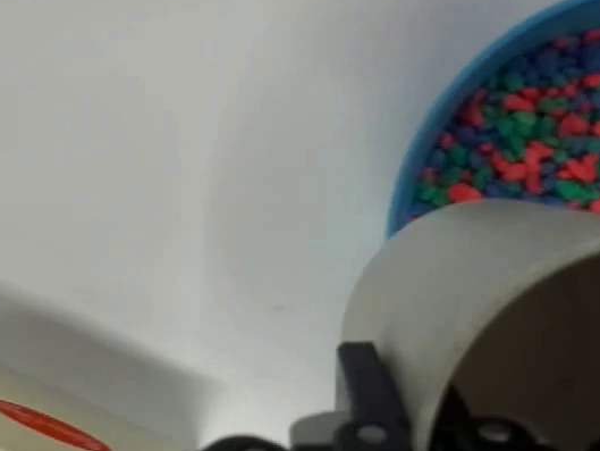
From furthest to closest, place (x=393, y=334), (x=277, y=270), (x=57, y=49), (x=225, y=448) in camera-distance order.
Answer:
(x=277, y=270)
(x=57, y=49)
(x=393, y=334)
(x=225, y=448)

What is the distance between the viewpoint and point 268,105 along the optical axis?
342mm

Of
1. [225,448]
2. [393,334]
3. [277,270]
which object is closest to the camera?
[225,448]

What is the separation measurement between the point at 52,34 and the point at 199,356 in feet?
0.492

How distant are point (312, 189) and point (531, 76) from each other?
0.097 meters

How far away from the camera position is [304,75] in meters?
0.340

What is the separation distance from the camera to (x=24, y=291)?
361mm

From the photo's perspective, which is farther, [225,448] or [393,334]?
[393,334]

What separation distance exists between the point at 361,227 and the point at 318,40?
0.079 metres

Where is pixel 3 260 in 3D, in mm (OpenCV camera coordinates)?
(-130, 15, 357)

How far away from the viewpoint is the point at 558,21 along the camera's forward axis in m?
0.281

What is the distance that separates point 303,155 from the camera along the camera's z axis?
34.8cm

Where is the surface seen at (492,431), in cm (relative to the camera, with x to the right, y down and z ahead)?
(3.0, 3.2, 13.0)

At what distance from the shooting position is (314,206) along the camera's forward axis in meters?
0.354

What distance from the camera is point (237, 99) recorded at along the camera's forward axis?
0.342m

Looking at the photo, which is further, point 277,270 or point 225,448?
point 277,270

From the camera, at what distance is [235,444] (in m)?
0.120

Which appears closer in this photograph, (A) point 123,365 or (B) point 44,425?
(B) point 44,425

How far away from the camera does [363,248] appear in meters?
0.359

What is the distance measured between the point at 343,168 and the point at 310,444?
22.7 centimetres

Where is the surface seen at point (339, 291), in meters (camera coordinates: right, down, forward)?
(0.017, 0.029, 0.364)

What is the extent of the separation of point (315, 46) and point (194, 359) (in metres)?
0.146

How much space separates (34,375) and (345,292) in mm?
147
